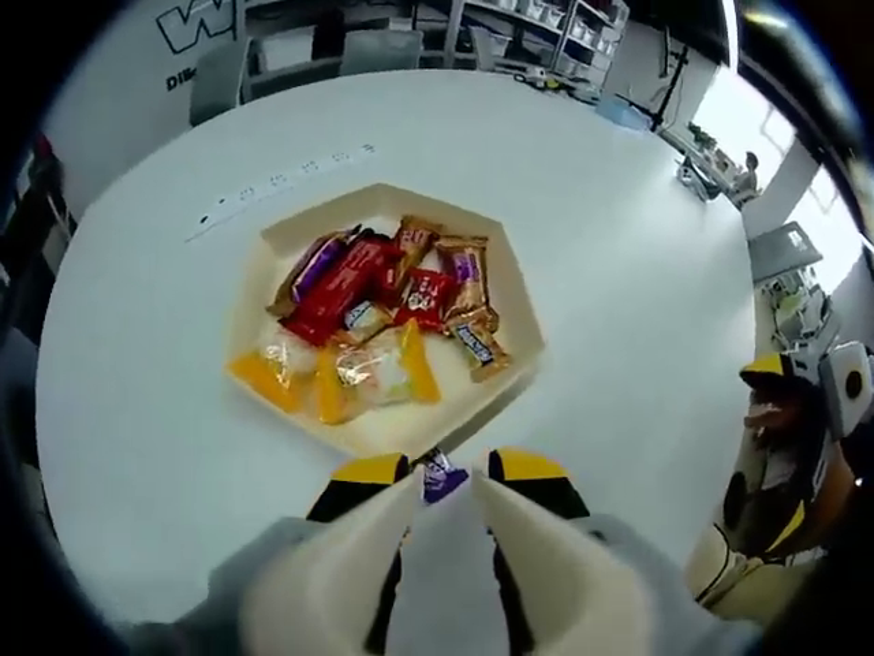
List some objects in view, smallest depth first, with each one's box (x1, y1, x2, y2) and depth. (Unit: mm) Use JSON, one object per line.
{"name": "yellow clear snack package", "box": [228, 325, 317, 414], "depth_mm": 139}
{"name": "yellow clear snack package", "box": [315, 320, 441, 425], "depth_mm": 154}
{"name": "red candy bar", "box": [281, 231, 400, 347], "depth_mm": 155}
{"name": "beige octagonal tray", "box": [227, 183, 545, 458], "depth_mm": 157}
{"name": "brown gold candy bar", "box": [449, 320, 512, 383], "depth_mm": 174}
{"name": "purple brown candy bar", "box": [266, 226, 361, 318], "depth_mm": 180}
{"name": "red candy bar", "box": [395, 269, 455, 332], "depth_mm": 187}
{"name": "brown gold candy bar", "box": [436, 235, 498, 332], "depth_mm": 204}

